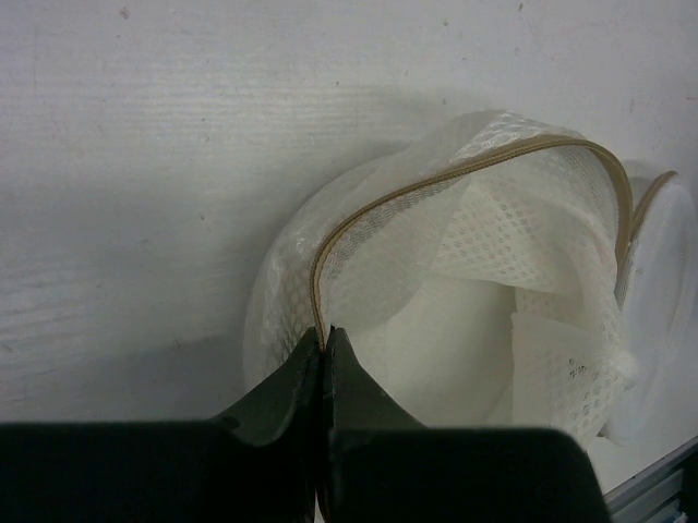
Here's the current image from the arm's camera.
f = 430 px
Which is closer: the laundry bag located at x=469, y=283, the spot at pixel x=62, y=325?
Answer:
the spot at pixel x=62, y=325
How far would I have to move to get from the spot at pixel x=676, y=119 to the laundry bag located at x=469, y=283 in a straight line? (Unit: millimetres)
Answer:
187 mm
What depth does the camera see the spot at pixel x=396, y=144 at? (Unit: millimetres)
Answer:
171 mm
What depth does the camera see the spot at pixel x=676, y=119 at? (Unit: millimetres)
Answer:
263 mm
